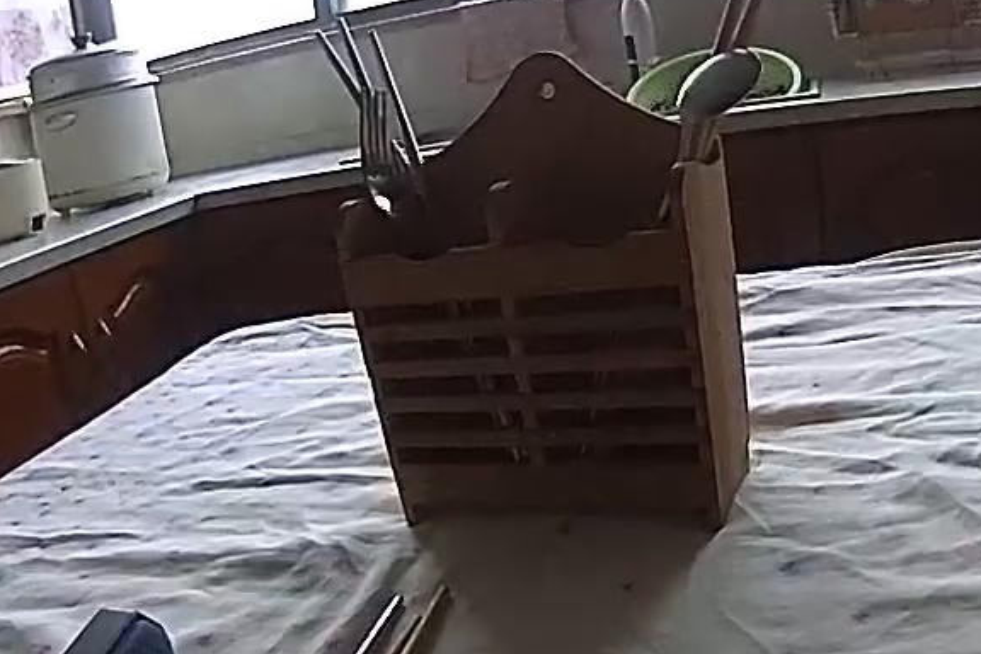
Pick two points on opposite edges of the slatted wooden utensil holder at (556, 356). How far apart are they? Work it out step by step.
True size ≈ 19.3 cm
Edge pixels: (542, 512), (549, 53)
Size in the image = √((549 - 542)² + (512 - 53)²) = 459 px
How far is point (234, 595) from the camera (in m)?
0.390
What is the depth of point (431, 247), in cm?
45.0
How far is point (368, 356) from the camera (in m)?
0.428
